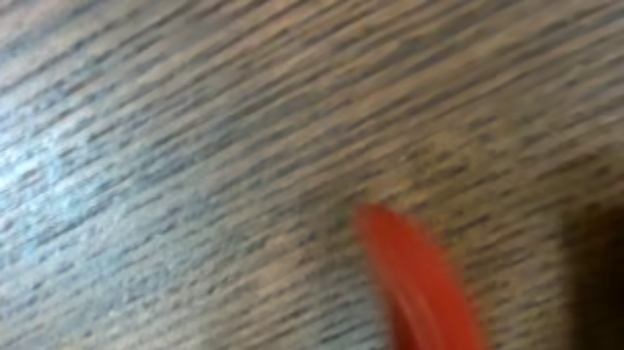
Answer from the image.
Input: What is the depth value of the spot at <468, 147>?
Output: roughly 7.9 centimeters
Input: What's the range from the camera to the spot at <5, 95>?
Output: roughly 8.5 centimeters
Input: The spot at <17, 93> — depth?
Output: roughly 8.5 centimeters
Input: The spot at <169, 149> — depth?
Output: roughly 8.5 centimeters
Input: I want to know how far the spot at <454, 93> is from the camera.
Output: roughly 7.8 centimeters
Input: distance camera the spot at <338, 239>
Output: roughly 8.5 centimeters
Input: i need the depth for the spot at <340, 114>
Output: roughly 8.0 centimeters
